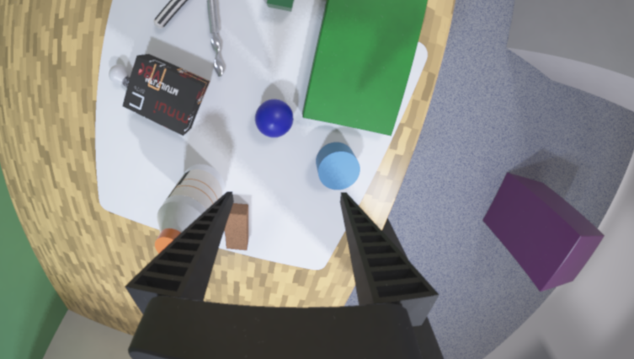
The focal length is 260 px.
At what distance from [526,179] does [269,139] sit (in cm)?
191.3

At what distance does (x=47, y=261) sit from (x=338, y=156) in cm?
70.5

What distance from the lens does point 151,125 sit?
0.26m

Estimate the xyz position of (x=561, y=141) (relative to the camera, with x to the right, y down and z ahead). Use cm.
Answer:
(189.3, -27.7, 138.4)

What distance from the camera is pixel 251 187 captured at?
12.44 inches

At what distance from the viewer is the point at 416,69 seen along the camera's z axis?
0.27m

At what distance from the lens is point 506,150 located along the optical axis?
53.71 inches

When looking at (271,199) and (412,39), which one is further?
(271,199)

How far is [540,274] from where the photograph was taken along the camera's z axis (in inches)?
40.53

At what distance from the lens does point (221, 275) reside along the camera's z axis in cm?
39.0

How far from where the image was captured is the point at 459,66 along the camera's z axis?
43.41 inches

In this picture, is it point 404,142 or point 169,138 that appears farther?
point 404,142

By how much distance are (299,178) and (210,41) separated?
188mm

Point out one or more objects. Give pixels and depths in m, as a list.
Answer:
- bottle (188,201): 0.227 m
- box (237,227): 0.314 m
- ball (274,118): 0.239 m
- cylinder (337,166): 0.281 m

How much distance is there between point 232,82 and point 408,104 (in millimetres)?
200

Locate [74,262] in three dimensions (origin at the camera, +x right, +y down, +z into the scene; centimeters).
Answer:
(-50.9, 18.2, 36.3)

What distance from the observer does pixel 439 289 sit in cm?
196.0
